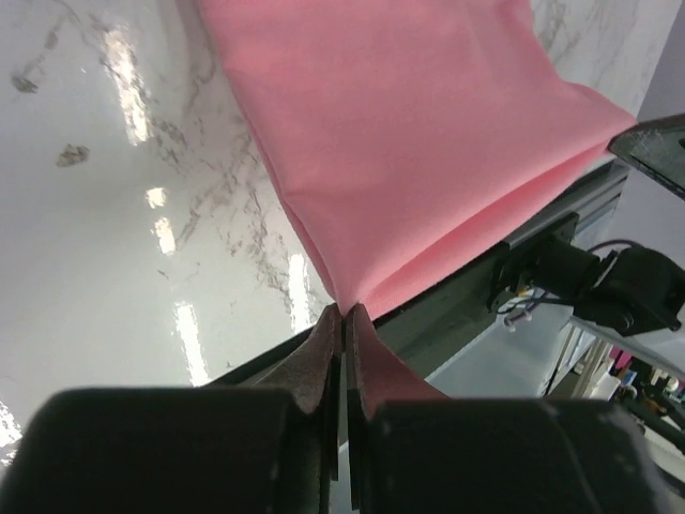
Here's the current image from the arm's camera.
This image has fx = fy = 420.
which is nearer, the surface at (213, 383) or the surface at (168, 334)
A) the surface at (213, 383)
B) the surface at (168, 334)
B) the surface at (168, 334)
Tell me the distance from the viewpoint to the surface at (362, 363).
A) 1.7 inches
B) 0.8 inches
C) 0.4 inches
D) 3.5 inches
D) 3.5 inches
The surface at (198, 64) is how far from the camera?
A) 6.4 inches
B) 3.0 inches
A) 6.4 inches
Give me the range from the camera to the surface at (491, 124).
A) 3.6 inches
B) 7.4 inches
B) 7.4 inches
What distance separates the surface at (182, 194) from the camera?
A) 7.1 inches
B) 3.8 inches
A) 7.1 inches
